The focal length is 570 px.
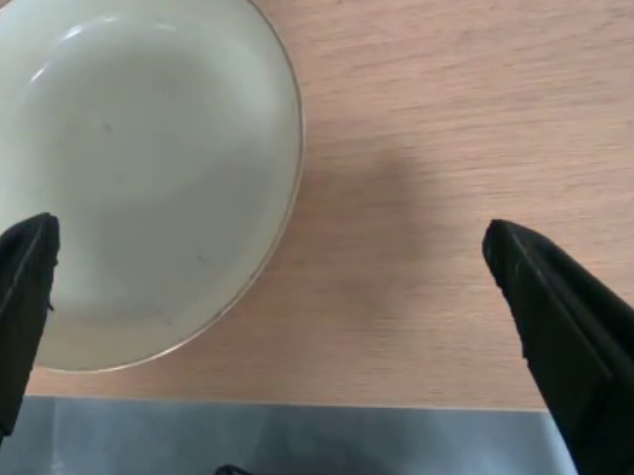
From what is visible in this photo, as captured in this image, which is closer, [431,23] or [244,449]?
[431,23]

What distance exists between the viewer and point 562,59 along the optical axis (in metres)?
0.215

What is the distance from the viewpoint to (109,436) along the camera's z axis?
39.30 inches

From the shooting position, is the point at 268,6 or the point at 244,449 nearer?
the point at 268,6

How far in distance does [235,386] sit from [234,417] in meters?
0.830

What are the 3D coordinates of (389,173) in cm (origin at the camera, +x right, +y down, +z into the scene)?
(2.5, -2.3, 21.2)

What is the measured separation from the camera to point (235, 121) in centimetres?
22.6

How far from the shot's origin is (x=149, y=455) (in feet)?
3.235

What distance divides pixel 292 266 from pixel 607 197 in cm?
10.6

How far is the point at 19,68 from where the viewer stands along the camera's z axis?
230 mm

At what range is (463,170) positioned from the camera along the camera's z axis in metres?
0.208

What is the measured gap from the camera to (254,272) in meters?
0.198

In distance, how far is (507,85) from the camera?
21.5 cm

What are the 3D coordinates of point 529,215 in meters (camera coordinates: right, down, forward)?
(0.070, -0.007, 0.201)

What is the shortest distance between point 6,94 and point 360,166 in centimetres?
15.5

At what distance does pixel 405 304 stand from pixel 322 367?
0.116 ft

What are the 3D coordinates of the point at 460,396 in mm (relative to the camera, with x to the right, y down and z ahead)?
(45, 51, 188)

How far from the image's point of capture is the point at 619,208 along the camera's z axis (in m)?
0.198

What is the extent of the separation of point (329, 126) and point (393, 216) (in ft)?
0.143

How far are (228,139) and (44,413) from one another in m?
0.956
